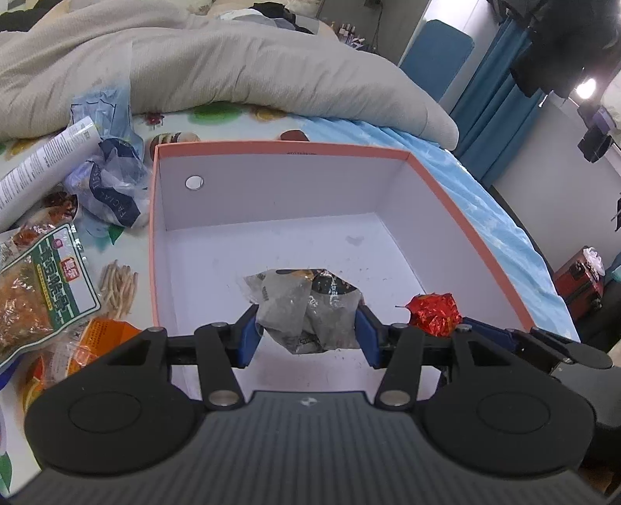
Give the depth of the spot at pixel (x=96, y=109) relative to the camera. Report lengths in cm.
about 31.3 cm
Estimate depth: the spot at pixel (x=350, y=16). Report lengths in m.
about 1.466 m
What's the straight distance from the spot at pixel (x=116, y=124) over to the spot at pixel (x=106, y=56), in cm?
about 18.6 cm
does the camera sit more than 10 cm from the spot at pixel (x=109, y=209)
yes
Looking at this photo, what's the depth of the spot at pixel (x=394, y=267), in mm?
about 372 mm
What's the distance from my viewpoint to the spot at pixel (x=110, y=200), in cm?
about 26.8 cm
